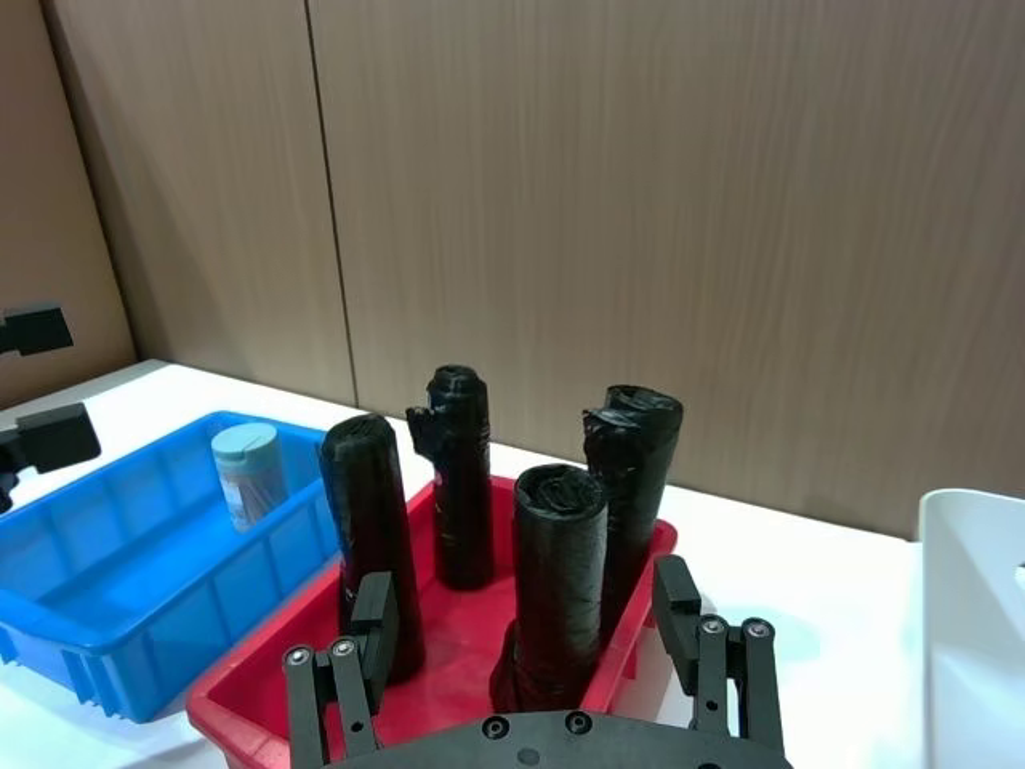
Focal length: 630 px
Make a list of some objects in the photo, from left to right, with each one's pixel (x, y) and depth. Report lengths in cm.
blue plastic bin: [124, 583]; 46.3 cm
red plastic bin: [241, 704]; 31.1 cm
small jar: [247, 455]; 48.4 cm
black wrapped cylinder: [359, 465]; 32.1 cm
black wrapped cylinder: [454, 431]; 40.3 cm
black wrapped cylinder: [551, 652]; 29.5 cm
black wrapped cylinder: [630, 442]; 35.6 cm
white plastic bin: [972, 542]; 35.7 cm

